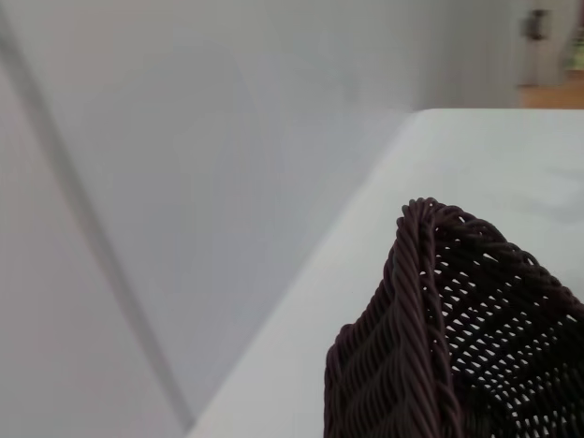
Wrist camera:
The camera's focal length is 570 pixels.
Find the distance between the spot at pixel column 170, row 428 and the camera.
56.6 cm

Not the pixel distance, the real one: how far is the spot at pixel column 402, row 77 from the spot at pixel column 170, row 428?
69.4 cm

Depth estimate for the spot at pixel column 402, row 77, please.
99.1 cm

Tell me the distance between the spot at pixel column 261, row 366 and the spot at pixel column 244, row 358.
2.3 cm

From the camera's point of view, is the spot at pixel column 178, row 153 more than 80 cm away?
no

Tell me the distance between the spot at pixel column 581, row 22 and the spot at pixel column 213, row 58.
240.8 cm

